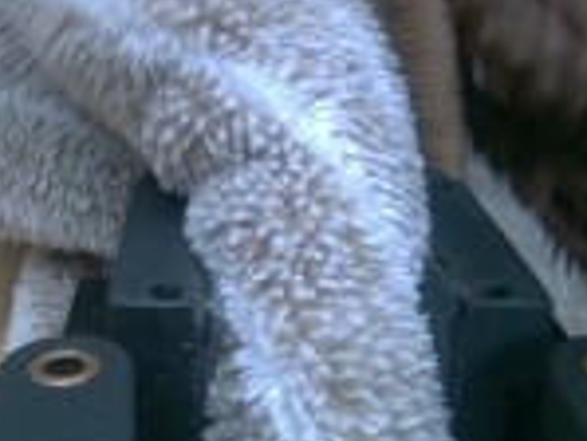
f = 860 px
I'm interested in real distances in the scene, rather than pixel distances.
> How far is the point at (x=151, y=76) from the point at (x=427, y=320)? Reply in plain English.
From the point at (x=151, y=76) to the point at (x=427, y=320) it is 37 millimeters.
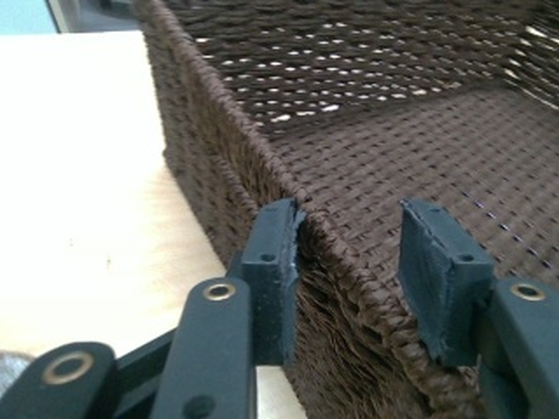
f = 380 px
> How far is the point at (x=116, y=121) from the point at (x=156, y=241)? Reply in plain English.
From the point at (x=116, y=121) to the point at (x=156, y=241) it is 131 millimeters.
